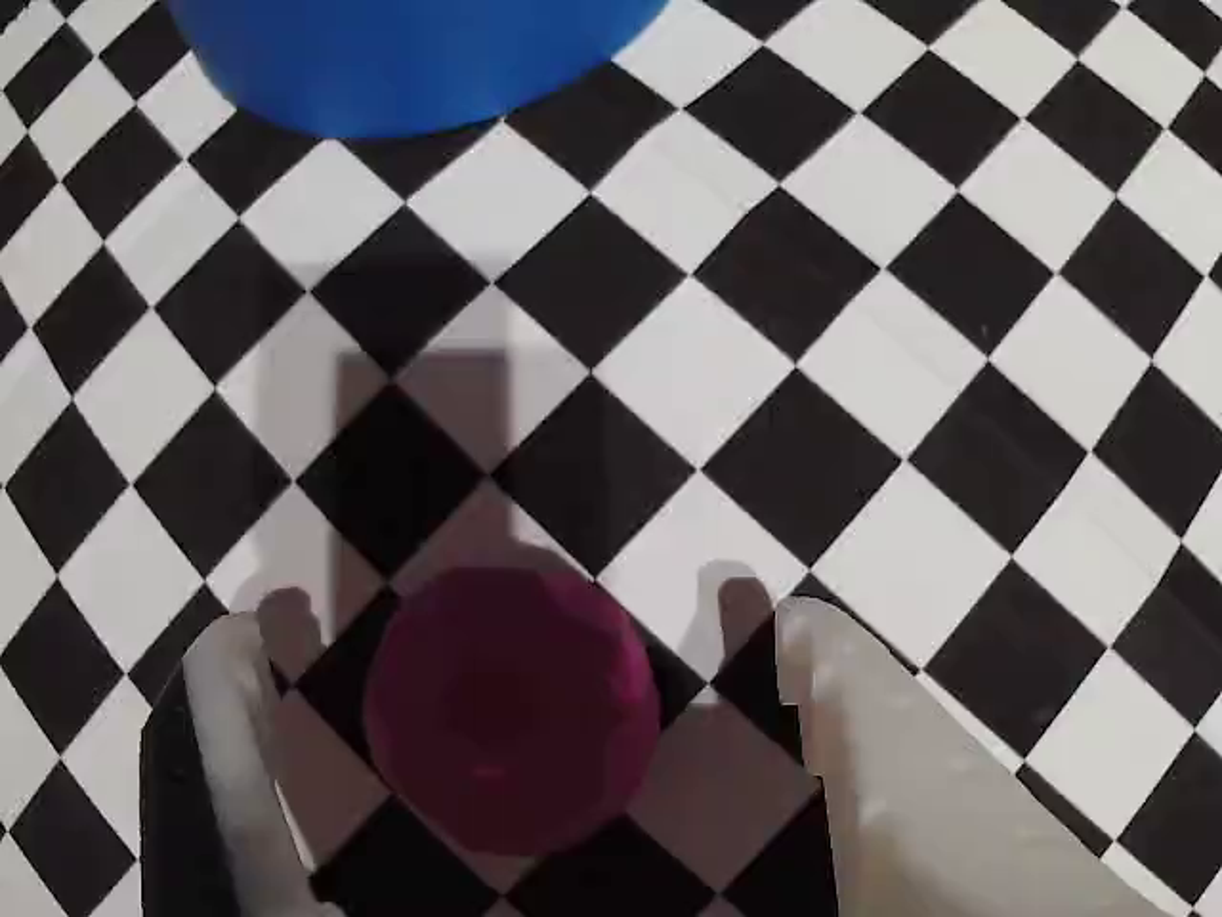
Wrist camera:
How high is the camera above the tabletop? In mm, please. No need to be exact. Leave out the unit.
135

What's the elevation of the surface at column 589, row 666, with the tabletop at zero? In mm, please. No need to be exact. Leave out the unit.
27

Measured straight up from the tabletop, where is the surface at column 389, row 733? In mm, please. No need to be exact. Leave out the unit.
26

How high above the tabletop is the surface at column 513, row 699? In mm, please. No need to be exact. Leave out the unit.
30

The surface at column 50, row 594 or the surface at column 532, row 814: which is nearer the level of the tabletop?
surface at column 50, row 594

